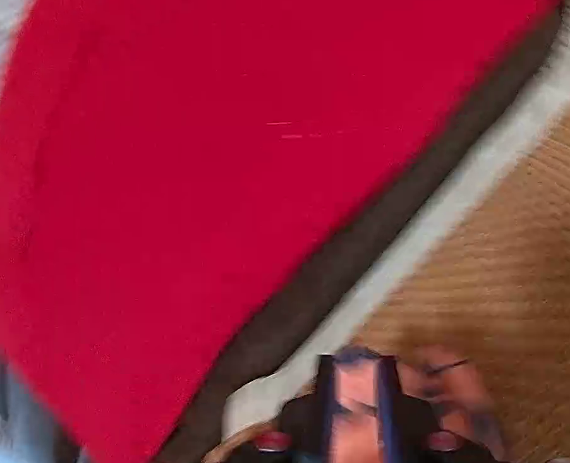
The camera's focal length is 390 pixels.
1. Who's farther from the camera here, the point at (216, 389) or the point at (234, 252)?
the point at (216, 389)
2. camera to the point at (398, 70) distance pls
26.7 centimeters
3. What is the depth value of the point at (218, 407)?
43.2 centimeters
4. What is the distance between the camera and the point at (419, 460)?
7.1 centimeters
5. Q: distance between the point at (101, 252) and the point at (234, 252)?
18.0 centimeters
